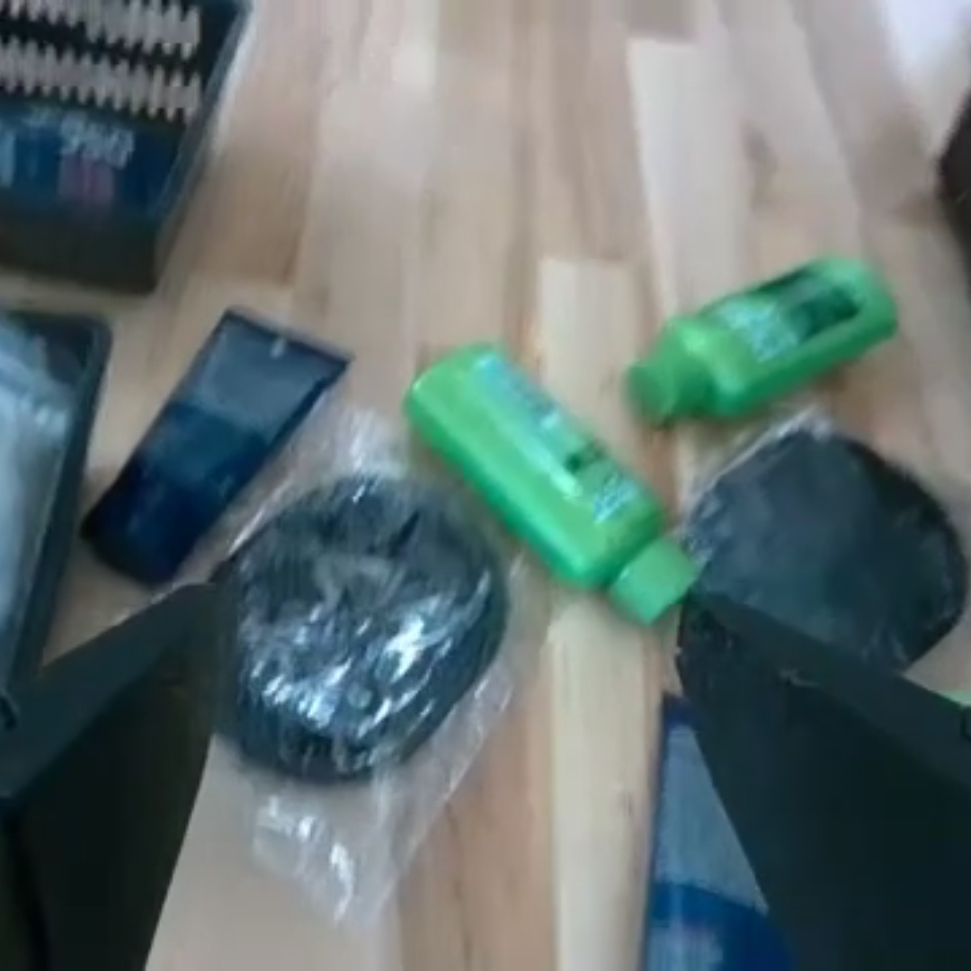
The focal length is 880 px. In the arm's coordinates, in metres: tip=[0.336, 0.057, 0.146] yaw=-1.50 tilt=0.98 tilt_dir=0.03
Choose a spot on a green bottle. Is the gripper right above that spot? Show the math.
Green bottle: at (578, 511)
Going straight down, the gripper lands at: (380, 879)
Gap right in the picture ≈ 0.053 m
Gap up in the picture ≈ 0.089 m
Picture right, in the arm's axes = (cos(yaw), sin(yaw)) = (cos(-1.50), sin(-1.50)) = (0.071, -0.997)
Picture up, in the arm's axes = (-sin(yaw), cos(yaw)) = (0.997, 0.071)
Move = gap right * picture right + gap up * picture up = 0.053 * (0.071, -0.997) + 0.089 * (0.997, 0.071) = (0.092, -0.047) m
New position = tip + move = (0.336, 0.057) + (0.092, -0.047) = (0.428, 0.010) m
Length of the move = sqrt(0.092^2 + (-0.047)^2) = 0.103 m
Lined up (within 0.02 m)? 0.103 >= 0.02, so no
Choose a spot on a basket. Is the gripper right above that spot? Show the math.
Basket: at (125, 57)
Going straight down, the gripper lands at: (380, 879)
Gap right in the picture ≈ -0.096 m
Gap up in the picture ≈ 0.263 m
Picture right, in the arm's axes = (cos(yaw), sin(yaw)) = (cos(-1.50), sin(-1.50)) = (0.071, -0.997)
Picture up, in the arm's axes = (-sin(yaw), cos(yaw)) = (0.997, 0.071)
Move = gap right * picture right + gap up * picture up = -0.096 * (0.071, -0.997) + 0.263 * (0.997, 0.071) = (0.255, 0.114) m
New position = tip + move = (0.336, 0.057) + (0.255, 0.114) = (0.591, 0.171) m
Length of the move = sqrt(0.255^2 + 0.114^2) = 0.279 m
Lined up (within 0.02 m)? 0.279 >= 0.02, so no
